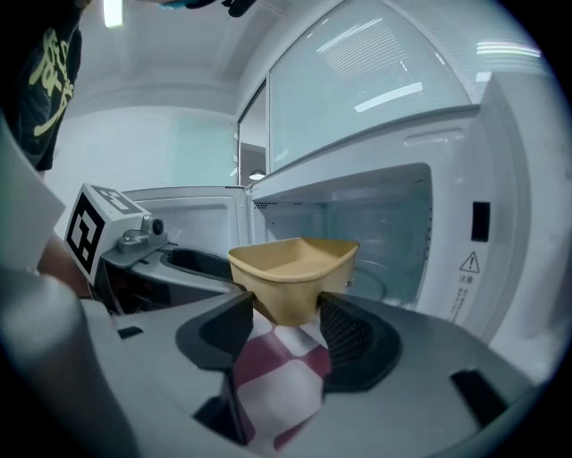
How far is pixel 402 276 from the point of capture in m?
0.245

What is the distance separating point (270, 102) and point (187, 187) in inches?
45.08

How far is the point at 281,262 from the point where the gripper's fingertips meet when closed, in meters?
0.068

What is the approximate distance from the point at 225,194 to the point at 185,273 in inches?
7.33

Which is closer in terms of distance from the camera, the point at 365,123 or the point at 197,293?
the point at 197,293

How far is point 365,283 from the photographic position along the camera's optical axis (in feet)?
0.814

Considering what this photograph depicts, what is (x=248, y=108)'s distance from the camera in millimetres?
1318

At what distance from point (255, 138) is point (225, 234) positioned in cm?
153.3

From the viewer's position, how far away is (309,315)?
0.300 ft

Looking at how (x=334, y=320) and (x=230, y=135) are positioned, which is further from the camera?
(x=230, y=135)

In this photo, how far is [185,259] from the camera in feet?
0.490

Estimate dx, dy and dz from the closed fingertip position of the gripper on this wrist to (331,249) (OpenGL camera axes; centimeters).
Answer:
(6.4, 2.3, -6.1)

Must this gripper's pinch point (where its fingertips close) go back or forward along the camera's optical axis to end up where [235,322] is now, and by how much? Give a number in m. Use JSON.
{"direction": "back", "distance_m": 0.039}

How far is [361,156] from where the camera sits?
0.290 feet

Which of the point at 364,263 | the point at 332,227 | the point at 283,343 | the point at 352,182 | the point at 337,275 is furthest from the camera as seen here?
the point at 332,227

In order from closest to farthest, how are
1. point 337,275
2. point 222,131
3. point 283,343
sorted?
point 337,275 < point 283,343 < point 222,131

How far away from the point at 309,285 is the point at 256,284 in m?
0.039

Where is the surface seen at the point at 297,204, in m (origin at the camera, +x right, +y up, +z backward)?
(0.027, 0.057, -0.350)

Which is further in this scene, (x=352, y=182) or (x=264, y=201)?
(x=264, y=201)

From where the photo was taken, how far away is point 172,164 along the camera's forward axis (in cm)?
118.5

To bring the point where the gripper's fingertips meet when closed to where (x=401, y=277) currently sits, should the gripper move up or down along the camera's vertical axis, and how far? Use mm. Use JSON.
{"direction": "down", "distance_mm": 65}

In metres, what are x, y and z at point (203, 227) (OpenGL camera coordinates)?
(-0.164, -0.003, -0.240)

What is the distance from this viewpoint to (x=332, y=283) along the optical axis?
100 mm

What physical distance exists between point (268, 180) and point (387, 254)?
0.330 meters

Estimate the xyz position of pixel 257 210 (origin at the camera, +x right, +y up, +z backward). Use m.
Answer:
(-0.062, 0.033, -0.281)

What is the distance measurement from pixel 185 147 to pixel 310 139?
5.088 ft

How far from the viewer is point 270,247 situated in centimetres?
16.2
